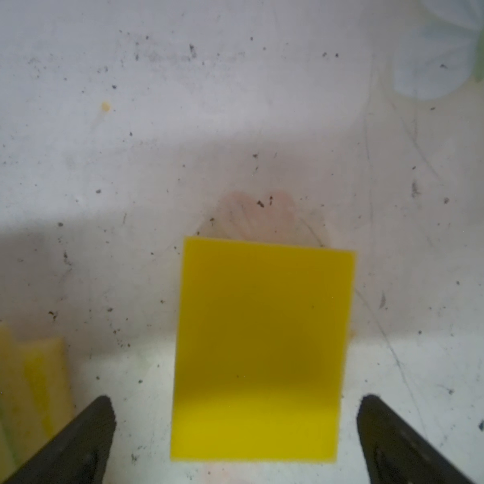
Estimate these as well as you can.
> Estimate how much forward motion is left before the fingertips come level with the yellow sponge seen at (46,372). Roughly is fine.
2 cm more.
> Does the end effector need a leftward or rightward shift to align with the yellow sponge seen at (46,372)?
Left, that's it.
